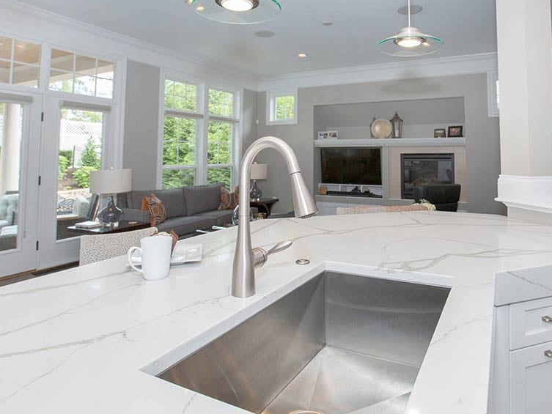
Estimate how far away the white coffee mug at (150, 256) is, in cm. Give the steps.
Edge pixels: (159, 232), (159, 279)
Physical size ≈ 13.2 cm
Size in pixels = 279 - 232 = 47 px
Focal length ≈ 390 px
Depth = focal length · physical size / size in pixels = 390 · 13.2 / 47 = 109.5 cm
